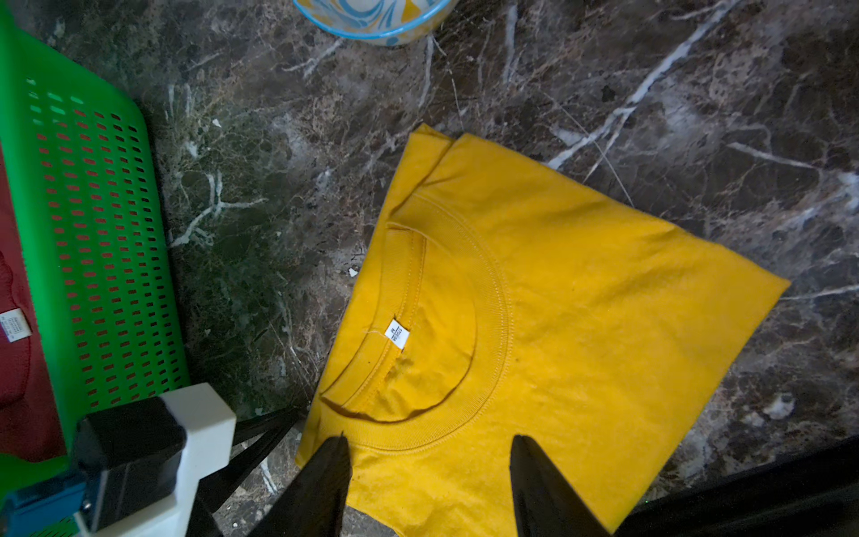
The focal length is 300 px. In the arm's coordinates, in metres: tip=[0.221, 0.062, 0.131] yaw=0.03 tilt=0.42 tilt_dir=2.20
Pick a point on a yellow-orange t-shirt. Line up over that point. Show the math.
Yellow-orange t-shirt: at (580, 319)
Spot straight below the gripper: (467, 335)
Error right in the image ≈ 0.069 m
Error up in the image ≈ 0.014 m
Image right, in the arm's axes = (cos(yaw), sin(yaw)) = (cos(0.03), sin(0.03)) = (1.000, 0.030)
Image up, in the arm's axes = (-sin(yaw), cos(yaw)) = (-0.030, 1.000)
Move = error right × image right + error up × image up = 0.069 × (1.000, 0.030) + 0.014 × (-0.030, 1.000) = (0.069, 0.016) m
New position = tip + move = (0.221, 0.062) + (0.069, 0.016) = (0.290, 0.078) m
Length of the move = √(0.069² + 0.016²) = 0.071 m
Lined up already (within 0.02 m)? 0.071 ≥ 0.02, so no
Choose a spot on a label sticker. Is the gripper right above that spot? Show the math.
Label sticker: at (398, 334)
Spot straight below the gripper: (467, 335)
Error right in the image ≈ -0.047 m
Error up in the image ≈ -0.003 m
Image right, in the arm's axes = (cos(yaw), sin(yaw)) = (cos(0.03), sin(0.03)) = (1.000, 0.030)
Image up, in the arm's axes = (-sin(yaw), cos(yaw)) = (-0.030, 1.000)
Move = error right × image right + error up × image up = -0.047 × (1.000, 0.030) + (-0.003) × (-0.030, 1.000) = (-0.047, -0.004) m
New position = tip + move = (0.221, 0.062) + (-0.047, -0.004) = (0.174, 0.058) m
Length of the move = √((-0.047)² + (-0.004)²) = 0.047 m
Lined up (within 0.02 m)? 0.047 ≥ 0.02, so no
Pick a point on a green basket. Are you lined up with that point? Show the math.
Green basket: at (73, 127)
Spot straight below the gripper: (467, 335)
Error right in the image ≈ -0.257 m
Error up in the image ≈ 0.126 m
Image right, in the arm's axes = (cos(yaw), sin(yaw)) = (cos(0.03), sin(0.03)) = (1.000, 0.030)
Image up, in the arm's axes = (-sin(yaw), cos(yaw)) = (-0.030, 1.000)
Move = error right × image right + error up × image up = -0.257 × (1.000, 0.030) + 0.126 × (-0.030, 1.000) = (-0.261, 0.118) m
New position = tip + move = (0.221, 0.062) + (-0.261, 0.118) = (-0.040, 0.180) m
Length of the move = √((-0.261)² + 0.118²) = 0.286 m
Lined up (within 0.02 m)? 0.286 ≥ 0.02, so no
